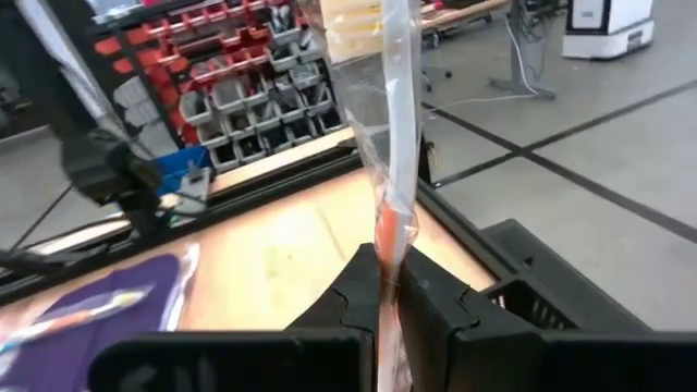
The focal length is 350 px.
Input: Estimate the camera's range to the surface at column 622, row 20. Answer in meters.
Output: 2.768 meters
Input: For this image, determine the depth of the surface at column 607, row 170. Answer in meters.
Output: 1.749 meters
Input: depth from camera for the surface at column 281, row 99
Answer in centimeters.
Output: 212.9 centimeters
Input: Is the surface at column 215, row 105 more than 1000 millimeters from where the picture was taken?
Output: yes
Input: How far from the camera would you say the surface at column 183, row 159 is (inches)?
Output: 87.1 inches
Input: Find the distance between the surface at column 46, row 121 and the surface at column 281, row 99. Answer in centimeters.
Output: 178.0 centimeters
